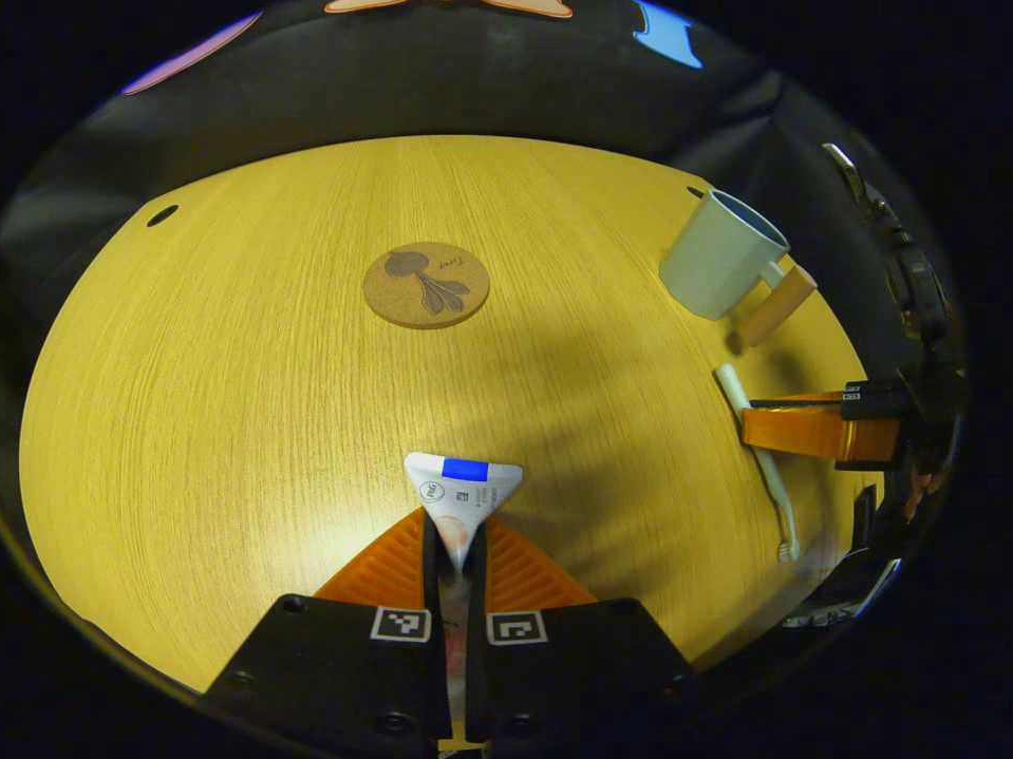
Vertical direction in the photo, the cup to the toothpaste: down.
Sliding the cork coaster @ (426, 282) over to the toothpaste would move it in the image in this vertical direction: down.
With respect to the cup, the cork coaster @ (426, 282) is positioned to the left in the frame.
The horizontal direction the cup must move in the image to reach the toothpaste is left.
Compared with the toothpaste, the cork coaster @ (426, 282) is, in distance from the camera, farther.
